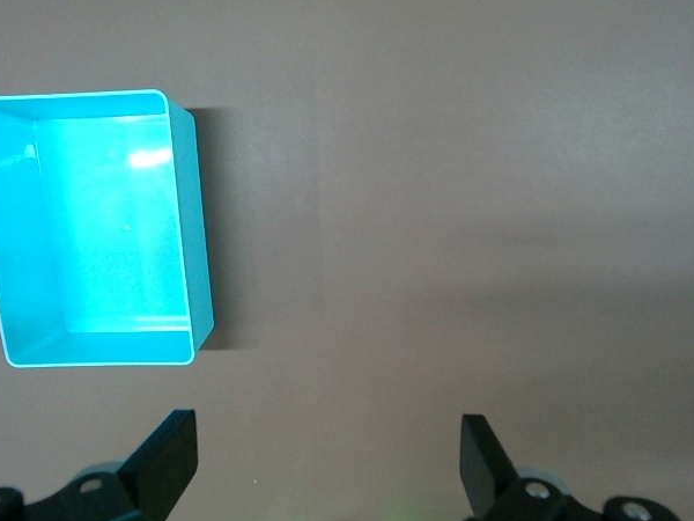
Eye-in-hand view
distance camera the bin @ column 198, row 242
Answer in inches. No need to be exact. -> 23 in
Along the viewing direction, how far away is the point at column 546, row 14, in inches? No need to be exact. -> 22 in
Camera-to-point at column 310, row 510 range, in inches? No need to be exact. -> 27 in
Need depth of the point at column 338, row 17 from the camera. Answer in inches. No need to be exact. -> 22 in
